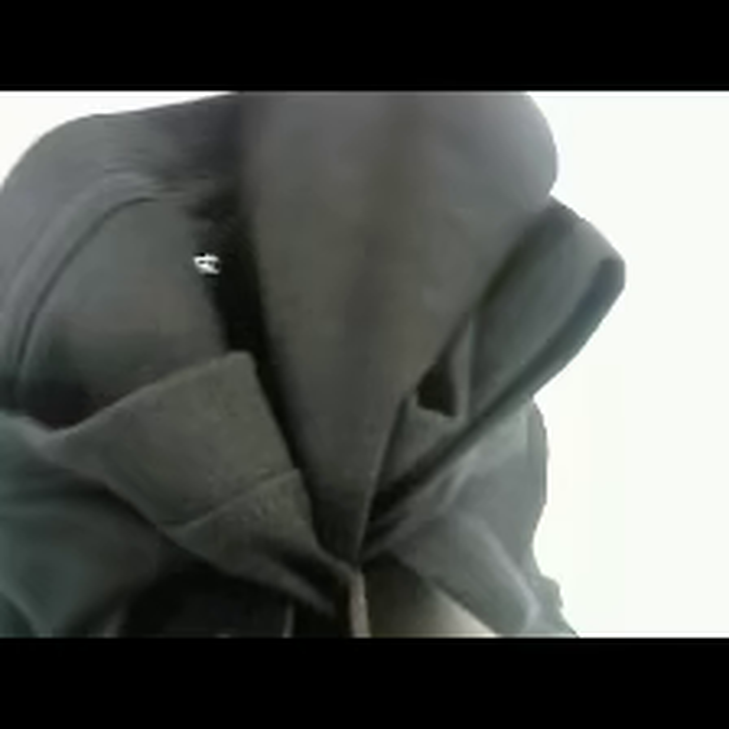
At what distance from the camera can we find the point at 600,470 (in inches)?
17.99

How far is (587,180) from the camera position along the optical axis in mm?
484

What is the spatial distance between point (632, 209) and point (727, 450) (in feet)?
0.53

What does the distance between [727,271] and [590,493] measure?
0.542ft

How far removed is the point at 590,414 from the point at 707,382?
0.243 ft

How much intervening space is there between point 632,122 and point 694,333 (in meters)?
0.15

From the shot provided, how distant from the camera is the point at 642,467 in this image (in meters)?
0.46

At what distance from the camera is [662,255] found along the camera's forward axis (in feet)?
1.56

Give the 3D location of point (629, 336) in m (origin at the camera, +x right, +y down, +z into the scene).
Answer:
(0.196, -0.043, 0.468)

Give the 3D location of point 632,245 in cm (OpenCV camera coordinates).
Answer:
(20.2, -10.2, 47.7)

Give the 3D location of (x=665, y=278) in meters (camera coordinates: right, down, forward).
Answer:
(0.221, -0.080, 0.473)

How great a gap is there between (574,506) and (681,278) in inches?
6.33

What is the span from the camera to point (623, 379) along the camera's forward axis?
465mm

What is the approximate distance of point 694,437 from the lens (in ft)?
1.50

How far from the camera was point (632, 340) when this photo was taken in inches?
18.41

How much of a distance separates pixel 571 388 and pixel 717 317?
102 mm

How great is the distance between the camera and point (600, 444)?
45.9cm

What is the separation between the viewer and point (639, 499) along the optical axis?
0.45 metres
